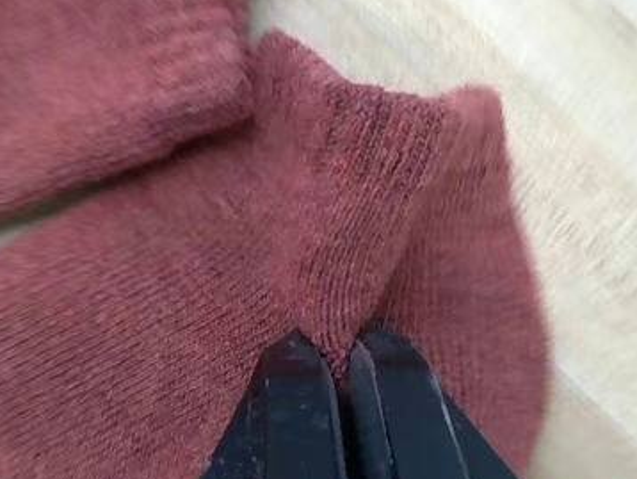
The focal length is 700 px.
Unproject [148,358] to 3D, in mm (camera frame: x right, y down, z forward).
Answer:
(-25, 18, 101)

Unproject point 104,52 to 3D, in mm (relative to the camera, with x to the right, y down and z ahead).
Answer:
(-33, -29, 108)

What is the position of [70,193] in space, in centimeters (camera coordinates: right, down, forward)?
(-3.9, -0.7, 10.7)

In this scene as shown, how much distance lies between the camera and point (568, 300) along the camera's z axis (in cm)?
11.8

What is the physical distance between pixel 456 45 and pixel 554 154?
0.026 m

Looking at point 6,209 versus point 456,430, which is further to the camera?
point 6,209

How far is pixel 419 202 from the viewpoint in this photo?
102 millimetres

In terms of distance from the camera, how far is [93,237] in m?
0.105

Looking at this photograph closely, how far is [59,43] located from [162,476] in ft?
0.227

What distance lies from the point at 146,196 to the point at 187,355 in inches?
1.01

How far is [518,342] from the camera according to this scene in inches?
4.32

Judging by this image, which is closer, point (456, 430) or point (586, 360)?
point (456, 430)

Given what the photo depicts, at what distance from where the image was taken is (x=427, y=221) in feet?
0.347

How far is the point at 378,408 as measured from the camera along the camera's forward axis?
7.4 cm

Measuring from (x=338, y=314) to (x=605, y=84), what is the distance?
7.3 centimetres

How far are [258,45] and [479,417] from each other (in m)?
0.066

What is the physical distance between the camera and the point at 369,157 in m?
0.099

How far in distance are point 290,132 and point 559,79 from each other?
0.055 metres

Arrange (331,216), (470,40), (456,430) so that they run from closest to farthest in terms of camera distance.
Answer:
(456,430) → (331,216) → (470,40)

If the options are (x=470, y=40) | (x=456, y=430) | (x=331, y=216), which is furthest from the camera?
(x=470, y=40)

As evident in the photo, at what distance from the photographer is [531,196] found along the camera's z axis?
0.395 ft

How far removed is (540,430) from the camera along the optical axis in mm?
110
